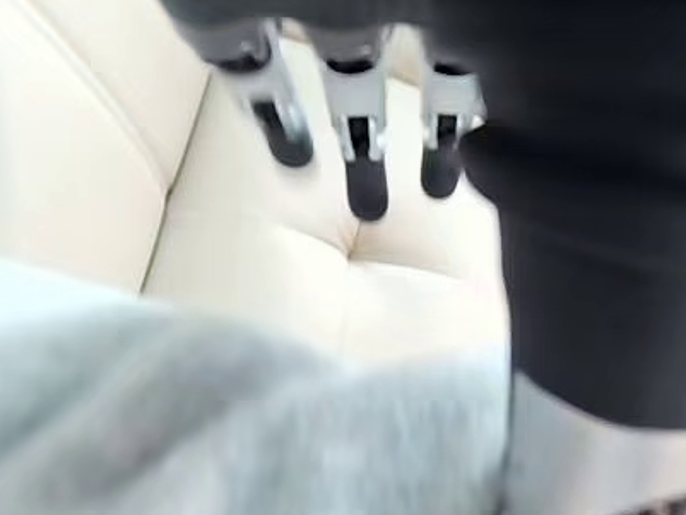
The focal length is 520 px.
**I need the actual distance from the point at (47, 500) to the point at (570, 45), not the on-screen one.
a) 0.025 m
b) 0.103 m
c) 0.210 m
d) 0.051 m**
b

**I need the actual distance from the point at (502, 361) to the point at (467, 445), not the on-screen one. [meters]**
0.020 m

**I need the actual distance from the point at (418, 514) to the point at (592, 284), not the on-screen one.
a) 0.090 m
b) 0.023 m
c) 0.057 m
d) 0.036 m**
c

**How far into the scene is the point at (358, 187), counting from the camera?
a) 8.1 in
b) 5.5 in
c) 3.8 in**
a

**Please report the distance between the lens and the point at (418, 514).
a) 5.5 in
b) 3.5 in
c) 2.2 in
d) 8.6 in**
b

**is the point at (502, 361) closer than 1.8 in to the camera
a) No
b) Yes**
a

